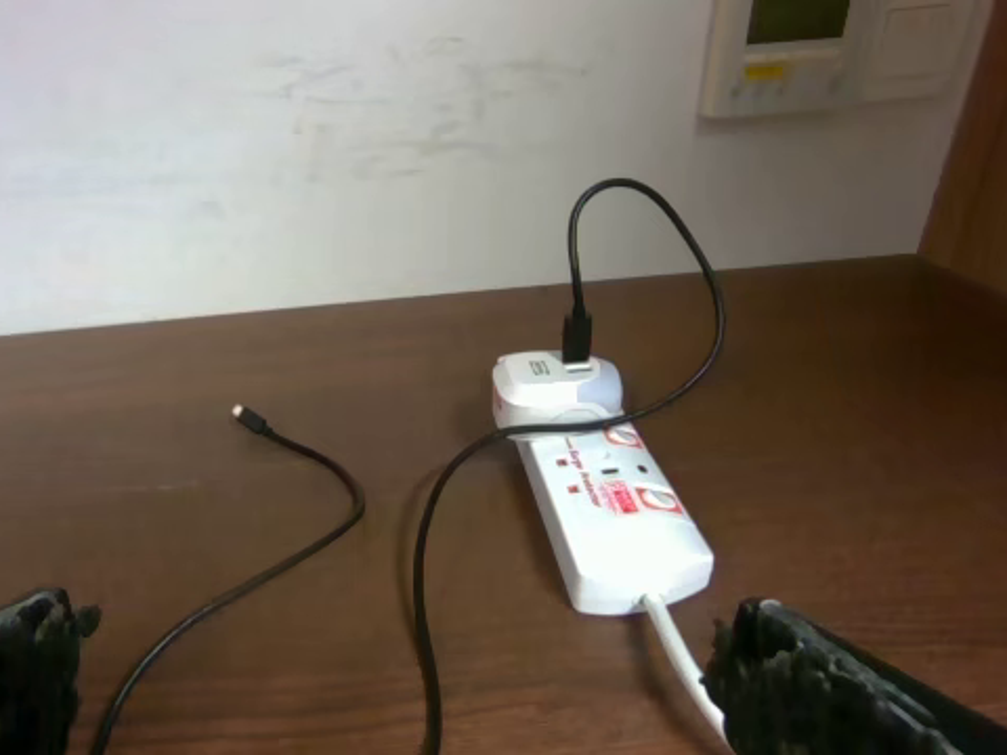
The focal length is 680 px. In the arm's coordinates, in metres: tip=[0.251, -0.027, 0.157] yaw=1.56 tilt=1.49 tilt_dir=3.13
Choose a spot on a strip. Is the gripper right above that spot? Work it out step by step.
Strip: at (607, 498)
Going straight down, the gripper lands: below the image
Gap right in the image ~ 0.087 m
Gap up in the image ~ 0.194 m
Image right, in the arm's axes = (cos(yaw), sin(yaw)) = (cos(1.56), sin(1.56)) = (0.011, 1.000)
Image up, in the arm's axes = (-sin(yaw), cos(yaw)) = (-1.000, 0.011)
Move = gap right * image right + gap up * image up = 0.087 * (0.011, 1.000) + 0.194 * (-1.000, 0.011) = (-0.193, 0.089) m
Target = tip + move = (0.251, -0.027) + (-0.193, 0.089) = (0.058, 0.062) m
Distance to move = sqrt((-0.193)**2 + 0.089**2) = 0.213 m
Lined up (within 0.02 m)? 0.213 >= 0.02, so no
